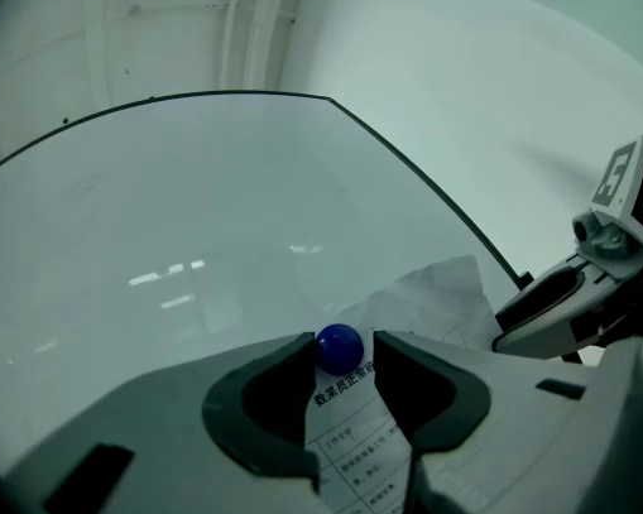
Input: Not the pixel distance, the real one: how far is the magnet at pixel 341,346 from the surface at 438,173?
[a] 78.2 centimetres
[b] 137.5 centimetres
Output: a
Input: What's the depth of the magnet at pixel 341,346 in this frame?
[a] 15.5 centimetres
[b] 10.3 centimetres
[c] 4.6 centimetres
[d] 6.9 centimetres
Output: b
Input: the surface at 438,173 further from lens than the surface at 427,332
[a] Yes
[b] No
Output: a
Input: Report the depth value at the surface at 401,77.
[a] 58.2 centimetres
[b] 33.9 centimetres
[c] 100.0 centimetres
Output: a
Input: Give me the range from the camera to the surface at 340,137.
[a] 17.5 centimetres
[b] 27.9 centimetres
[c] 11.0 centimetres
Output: b
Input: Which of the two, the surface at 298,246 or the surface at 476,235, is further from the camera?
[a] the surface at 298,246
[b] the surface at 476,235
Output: b
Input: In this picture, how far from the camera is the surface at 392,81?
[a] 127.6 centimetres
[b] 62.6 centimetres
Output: b
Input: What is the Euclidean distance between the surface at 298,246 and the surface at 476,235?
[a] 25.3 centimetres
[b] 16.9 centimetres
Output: a
